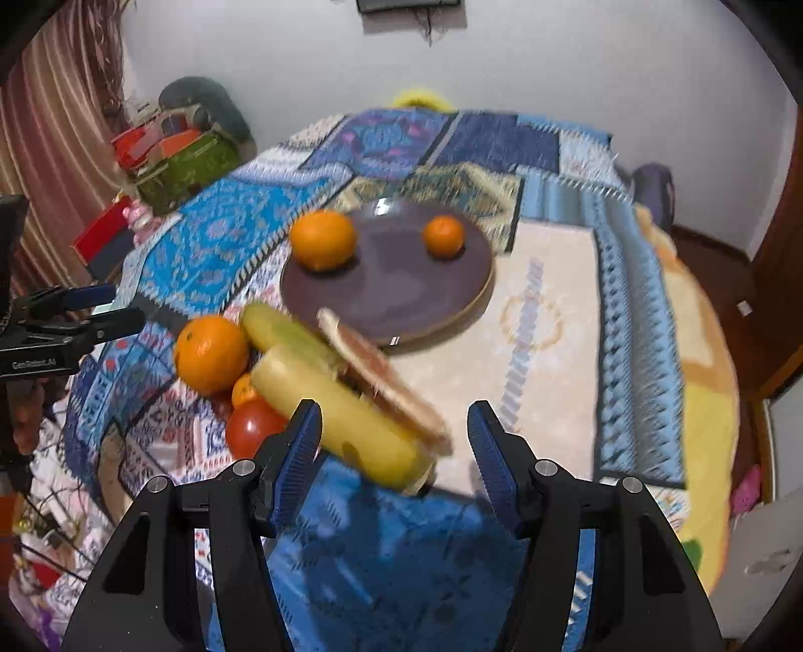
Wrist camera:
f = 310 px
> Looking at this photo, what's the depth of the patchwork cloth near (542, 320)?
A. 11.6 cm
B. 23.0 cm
B.
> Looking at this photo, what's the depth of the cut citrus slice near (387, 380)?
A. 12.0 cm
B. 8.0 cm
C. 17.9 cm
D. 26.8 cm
C.
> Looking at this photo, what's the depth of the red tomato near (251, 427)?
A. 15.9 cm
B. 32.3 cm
A.
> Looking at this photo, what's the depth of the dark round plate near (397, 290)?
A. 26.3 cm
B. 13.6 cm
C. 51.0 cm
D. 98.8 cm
A.
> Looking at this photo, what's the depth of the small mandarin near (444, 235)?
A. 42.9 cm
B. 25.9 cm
B.
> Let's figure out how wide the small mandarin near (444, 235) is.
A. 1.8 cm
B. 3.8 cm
B.
